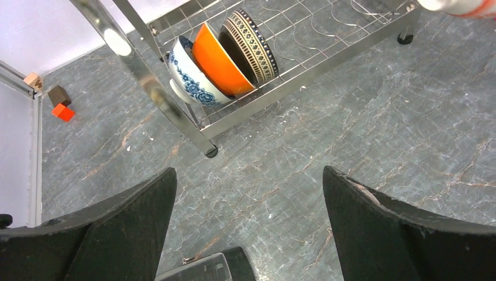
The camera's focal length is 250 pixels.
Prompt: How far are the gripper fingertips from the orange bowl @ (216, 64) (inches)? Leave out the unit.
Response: 8.7

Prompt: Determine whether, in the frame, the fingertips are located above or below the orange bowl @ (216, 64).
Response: below

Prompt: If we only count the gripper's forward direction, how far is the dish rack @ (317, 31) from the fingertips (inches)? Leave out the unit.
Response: 15.0

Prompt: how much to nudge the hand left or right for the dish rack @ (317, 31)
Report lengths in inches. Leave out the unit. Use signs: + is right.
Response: 5.1

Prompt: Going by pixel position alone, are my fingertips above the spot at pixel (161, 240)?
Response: yes

